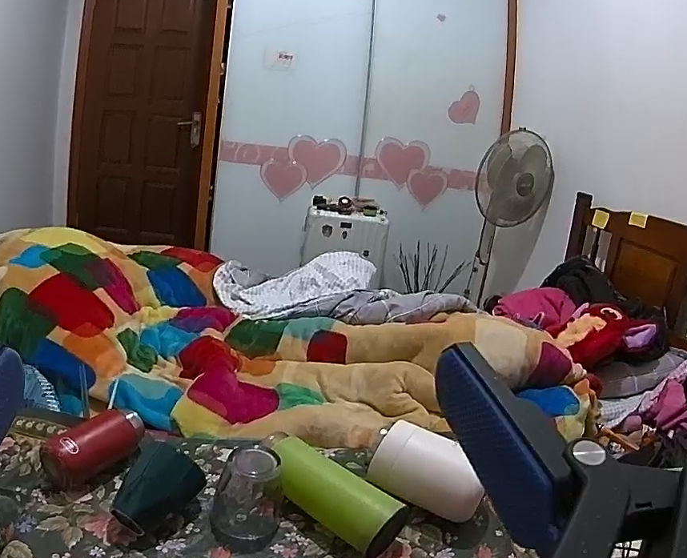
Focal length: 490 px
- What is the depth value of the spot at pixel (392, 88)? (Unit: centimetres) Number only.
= 228.5
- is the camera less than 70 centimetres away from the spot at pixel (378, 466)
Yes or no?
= Yes
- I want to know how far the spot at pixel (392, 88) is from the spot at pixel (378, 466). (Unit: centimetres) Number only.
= 210.3
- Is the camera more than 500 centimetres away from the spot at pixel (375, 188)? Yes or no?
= No
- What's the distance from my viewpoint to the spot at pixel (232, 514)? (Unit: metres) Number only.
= 0.438
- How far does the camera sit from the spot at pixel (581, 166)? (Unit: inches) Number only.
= 72.8
